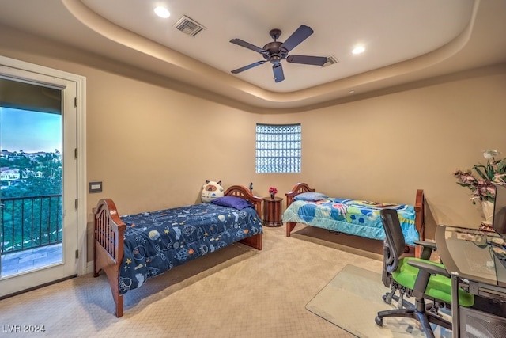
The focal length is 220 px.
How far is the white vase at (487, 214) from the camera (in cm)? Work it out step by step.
Endpoints: (488, 200), (486, 224)
Real size ≈ 28.4 cm
Size in pixels = √((488 - 486)² + (224 - 200)²) = 24 px
Distance = focal length × real size / size in pixels = 220 × 28.4 / 24 = 260.3 cm
